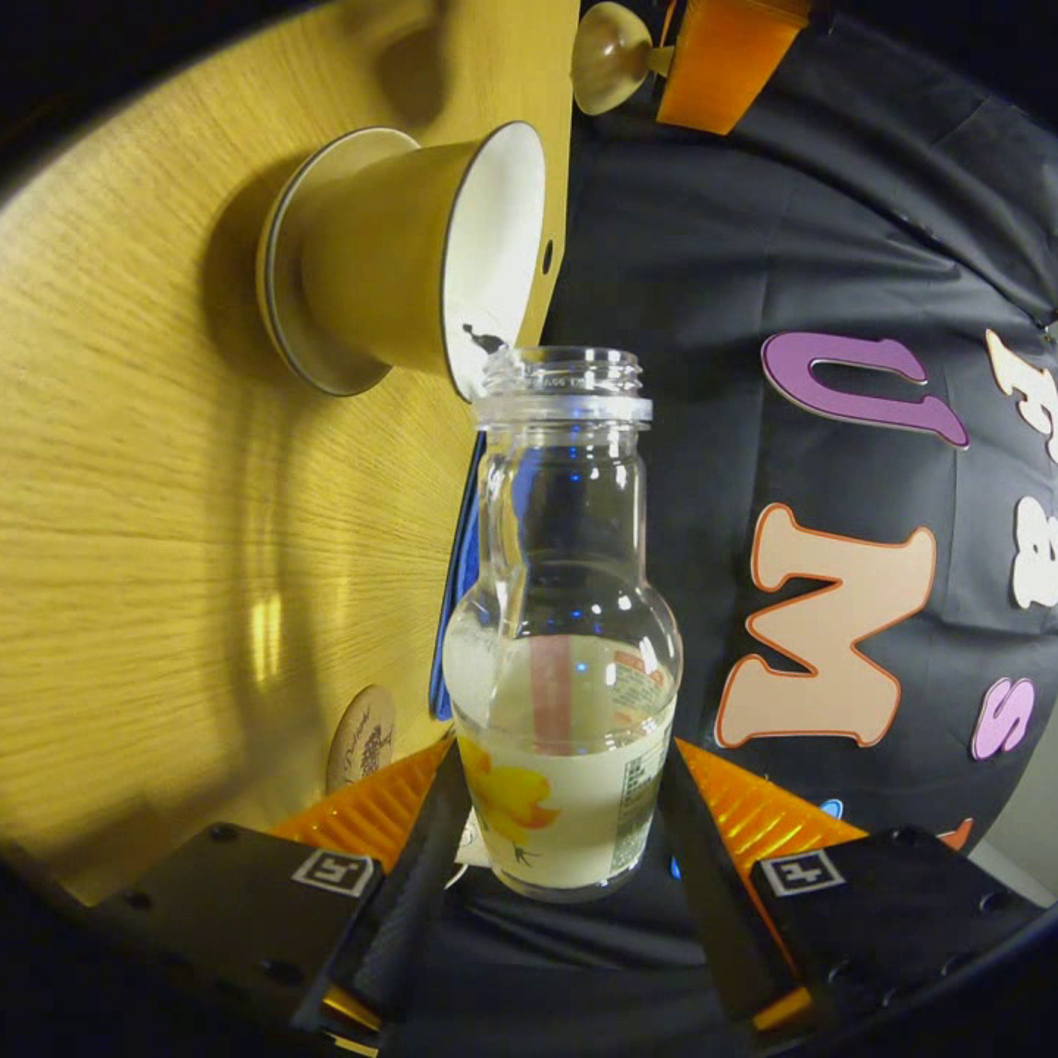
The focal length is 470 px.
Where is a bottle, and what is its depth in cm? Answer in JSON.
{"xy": [560, 648], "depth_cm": 9.4}
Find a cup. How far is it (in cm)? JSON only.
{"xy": [423, 232], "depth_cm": 6.9}
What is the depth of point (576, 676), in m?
0.093
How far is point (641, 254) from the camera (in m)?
0.619
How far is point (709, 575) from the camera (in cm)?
57.6
